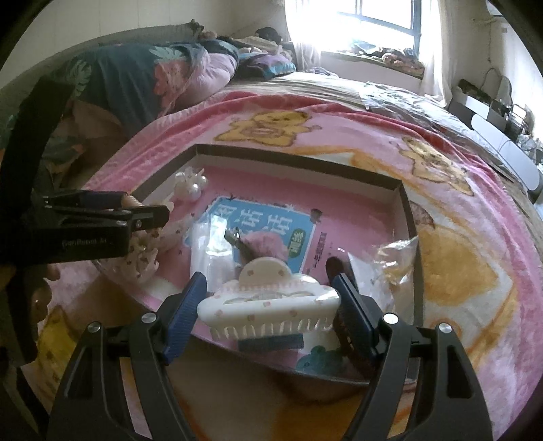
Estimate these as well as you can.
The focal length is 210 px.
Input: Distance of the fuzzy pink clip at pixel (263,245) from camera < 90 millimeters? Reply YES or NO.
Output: NO
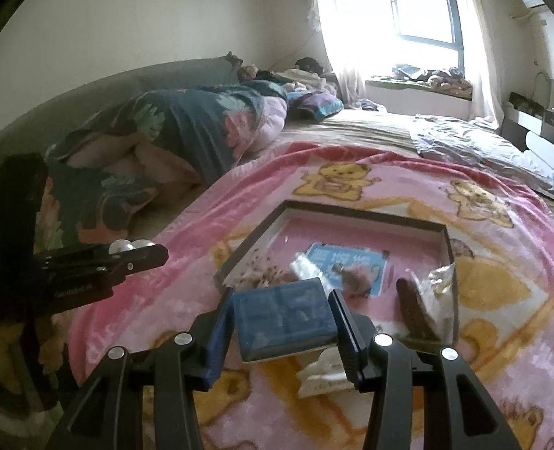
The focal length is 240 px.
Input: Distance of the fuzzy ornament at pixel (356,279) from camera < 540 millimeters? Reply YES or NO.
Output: YES
